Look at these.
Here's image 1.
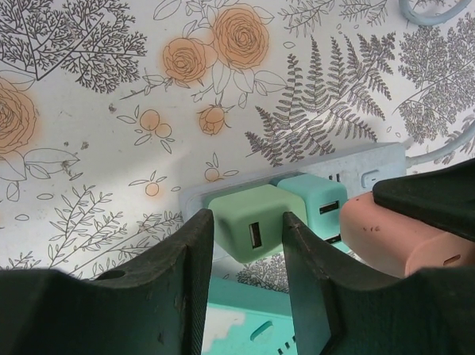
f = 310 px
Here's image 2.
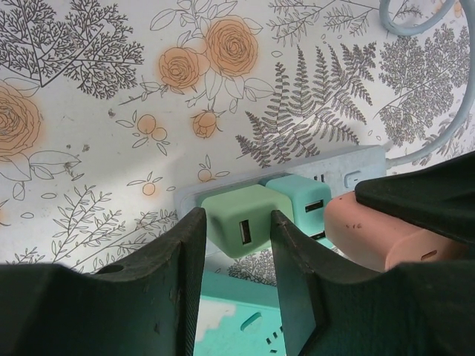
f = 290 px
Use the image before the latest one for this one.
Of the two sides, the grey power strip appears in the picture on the right.
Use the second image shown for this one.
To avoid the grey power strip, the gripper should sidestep left.
